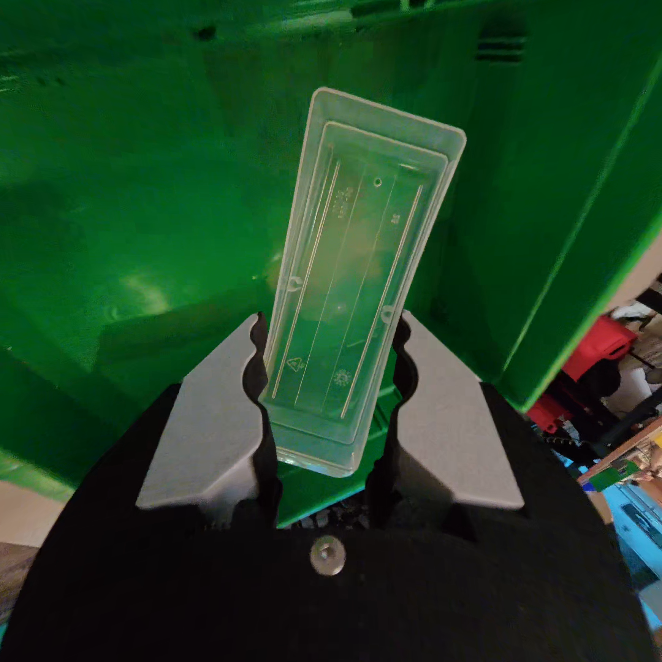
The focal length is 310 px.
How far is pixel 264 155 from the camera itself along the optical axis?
14.4 cm

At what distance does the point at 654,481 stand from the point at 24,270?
4.514 meters

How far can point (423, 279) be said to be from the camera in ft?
0.764

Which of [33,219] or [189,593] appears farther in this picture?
[33,219]

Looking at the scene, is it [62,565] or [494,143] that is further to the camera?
[494,143]

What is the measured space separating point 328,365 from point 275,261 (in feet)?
0.241

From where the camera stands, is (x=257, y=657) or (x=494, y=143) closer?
(x=257, y=657)

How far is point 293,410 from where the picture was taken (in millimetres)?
151

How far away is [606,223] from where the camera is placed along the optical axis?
0.129 meters

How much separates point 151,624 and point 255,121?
16.0 centimetres

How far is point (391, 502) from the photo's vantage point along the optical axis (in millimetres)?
141

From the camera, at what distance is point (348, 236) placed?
0.425 ft

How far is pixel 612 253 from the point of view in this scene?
0.132 m

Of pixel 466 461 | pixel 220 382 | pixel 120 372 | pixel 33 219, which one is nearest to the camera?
pixel 466 461

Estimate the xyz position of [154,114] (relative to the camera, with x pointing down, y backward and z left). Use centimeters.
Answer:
(-8.3, -12.1, 6.8)

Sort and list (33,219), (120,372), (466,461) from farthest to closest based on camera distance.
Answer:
(120,372)
(33,219)
(466,461)

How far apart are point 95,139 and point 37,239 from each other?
51 mm

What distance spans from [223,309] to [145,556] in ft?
0.493

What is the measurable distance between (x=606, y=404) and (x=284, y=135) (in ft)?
10.256

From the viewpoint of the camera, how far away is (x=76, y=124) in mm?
115

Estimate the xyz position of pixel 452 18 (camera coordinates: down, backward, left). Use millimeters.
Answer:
(-132, -136, -51)

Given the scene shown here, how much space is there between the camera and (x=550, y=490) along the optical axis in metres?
0.062

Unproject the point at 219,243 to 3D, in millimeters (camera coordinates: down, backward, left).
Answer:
(-45, -161, 58)
